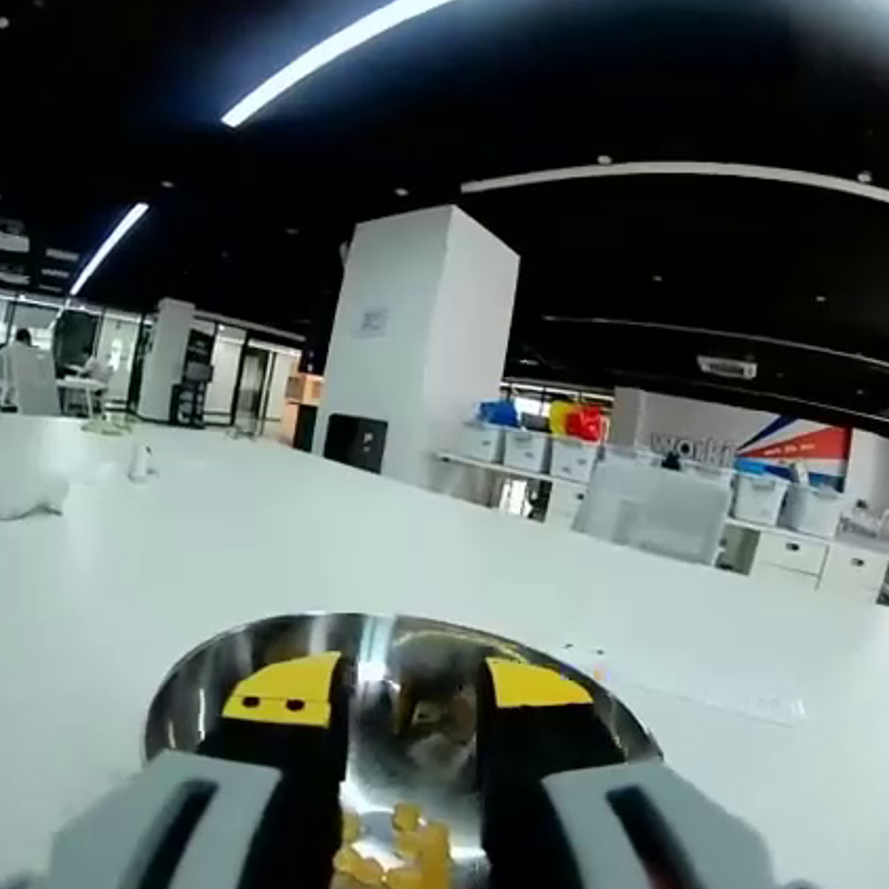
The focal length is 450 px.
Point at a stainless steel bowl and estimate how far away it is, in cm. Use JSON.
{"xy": [413, 706], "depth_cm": 19.3}
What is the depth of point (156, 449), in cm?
107.8
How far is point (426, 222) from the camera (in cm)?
306.7
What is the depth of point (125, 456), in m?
0.924
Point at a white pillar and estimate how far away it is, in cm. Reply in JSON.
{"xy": [426, 291], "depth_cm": 300.7}
